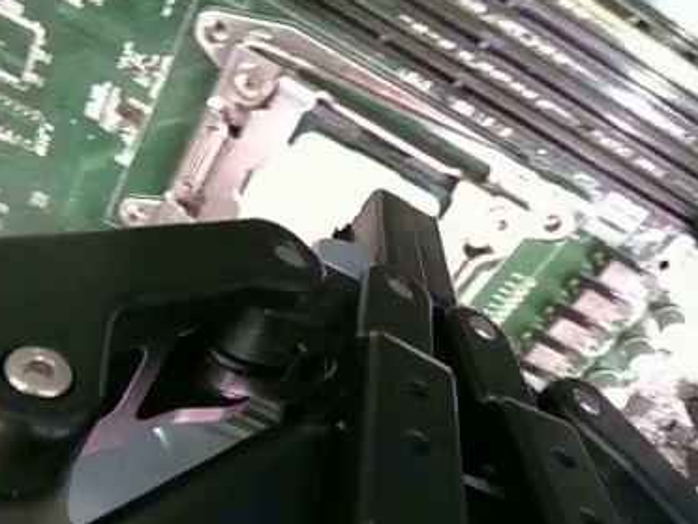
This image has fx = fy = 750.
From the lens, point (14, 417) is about 0.07 m away.
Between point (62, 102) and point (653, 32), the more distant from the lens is point (62, 102).
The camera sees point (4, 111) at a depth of 0.19 m.
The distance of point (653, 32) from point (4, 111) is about 0.16 m.
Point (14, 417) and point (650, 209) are 0.16 m apart.
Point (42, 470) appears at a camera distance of 0.07 m.
